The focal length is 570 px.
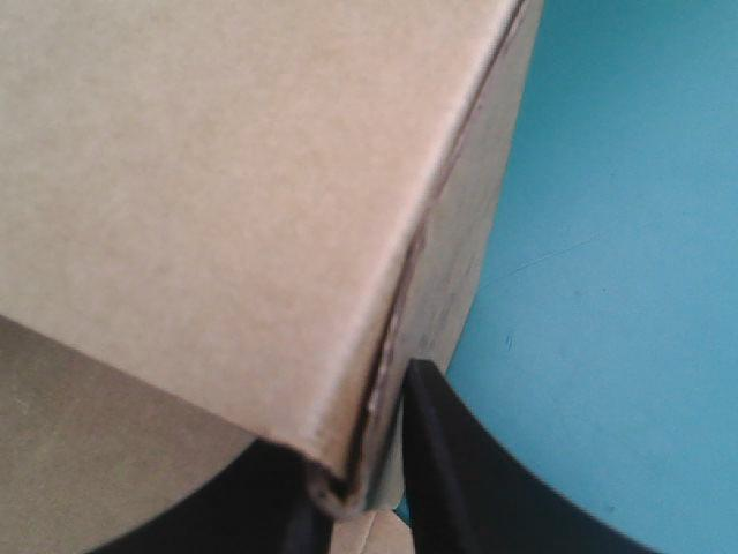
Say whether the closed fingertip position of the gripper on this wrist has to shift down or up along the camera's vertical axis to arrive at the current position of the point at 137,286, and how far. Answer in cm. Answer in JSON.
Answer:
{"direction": "up", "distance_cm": 2.6}

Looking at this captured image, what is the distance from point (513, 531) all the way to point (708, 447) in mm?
210

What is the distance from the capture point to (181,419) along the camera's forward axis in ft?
0.83

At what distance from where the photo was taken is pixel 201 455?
0.25 m

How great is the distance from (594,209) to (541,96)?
6.6cm

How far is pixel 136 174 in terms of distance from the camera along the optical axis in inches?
3.78

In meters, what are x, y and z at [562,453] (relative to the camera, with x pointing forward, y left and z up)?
(0.238, -0.081, -0.084)

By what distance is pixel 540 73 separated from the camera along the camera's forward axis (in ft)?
0.96

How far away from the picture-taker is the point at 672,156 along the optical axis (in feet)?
0.88

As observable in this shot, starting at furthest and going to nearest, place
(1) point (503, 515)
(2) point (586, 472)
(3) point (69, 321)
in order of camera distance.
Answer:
(2) point (586, 472) > (3) point (69, 321) > (1) point (503, 515)

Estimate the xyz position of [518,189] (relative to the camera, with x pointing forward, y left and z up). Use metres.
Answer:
(0.277, -0.073, 0.029)

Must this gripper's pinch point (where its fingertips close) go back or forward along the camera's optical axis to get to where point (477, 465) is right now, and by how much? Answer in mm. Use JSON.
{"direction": "back", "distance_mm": 42}

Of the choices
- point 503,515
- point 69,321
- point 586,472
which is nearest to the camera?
point 503,515

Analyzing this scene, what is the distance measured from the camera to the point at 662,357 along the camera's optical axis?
24.2 centimetres

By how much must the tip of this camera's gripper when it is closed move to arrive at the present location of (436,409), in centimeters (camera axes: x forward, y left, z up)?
(-2.7, -1.0, 0.5)

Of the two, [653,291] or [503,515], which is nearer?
[503,515]

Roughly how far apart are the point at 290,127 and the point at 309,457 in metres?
0.05

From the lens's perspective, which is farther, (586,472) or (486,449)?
(586,472)

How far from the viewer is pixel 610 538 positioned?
6.3 cm

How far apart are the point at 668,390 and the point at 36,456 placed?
273 mm

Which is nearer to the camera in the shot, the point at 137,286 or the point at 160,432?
the point at 137,286

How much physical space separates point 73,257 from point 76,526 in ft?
0.68

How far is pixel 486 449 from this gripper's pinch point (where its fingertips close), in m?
0.04

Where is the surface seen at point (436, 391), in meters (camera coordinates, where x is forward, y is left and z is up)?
(0.102, -0.012, -0.025)

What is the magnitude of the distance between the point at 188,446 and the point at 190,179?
0.618ft

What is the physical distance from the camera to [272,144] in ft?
0.31

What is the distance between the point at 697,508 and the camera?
0.22 m
